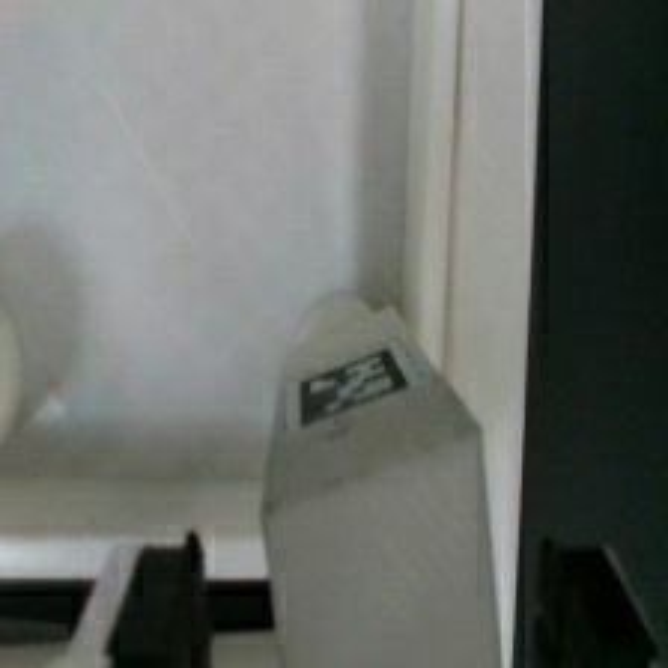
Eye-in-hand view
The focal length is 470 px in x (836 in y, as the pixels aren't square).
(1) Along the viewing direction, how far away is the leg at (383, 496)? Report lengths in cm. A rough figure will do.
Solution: 6 cm
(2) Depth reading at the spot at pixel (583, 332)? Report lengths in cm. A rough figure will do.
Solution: 16 cm
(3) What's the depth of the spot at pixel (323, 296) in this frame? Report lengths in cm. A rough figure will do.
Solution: 14 cm
